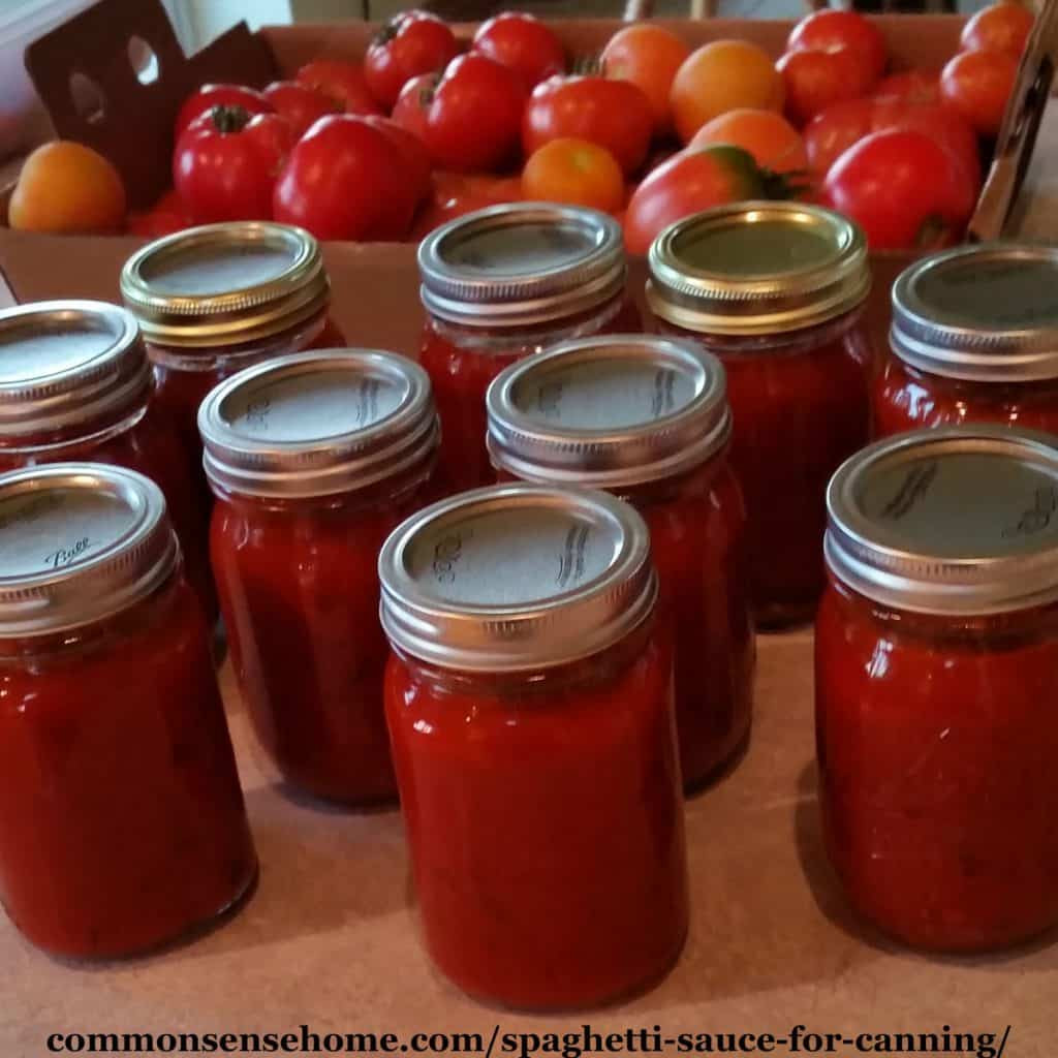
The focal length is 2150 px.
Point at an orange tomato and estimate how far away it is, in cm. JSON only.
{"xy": [67, 191], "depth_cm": 95.8}
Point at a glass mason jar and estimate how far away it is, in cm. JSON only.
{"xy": [535, 746], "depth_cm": 62.0}
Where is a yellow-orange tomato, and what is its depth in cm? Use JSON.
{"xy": [722, 84], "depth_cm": 101.3}
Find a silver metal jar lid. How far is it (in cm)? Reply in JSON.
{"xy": [517, 579], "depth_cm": 63.1}
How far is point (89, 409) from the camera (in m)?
0.739
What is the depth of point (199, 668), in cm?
67.7
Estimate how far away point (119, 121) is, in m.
1.045
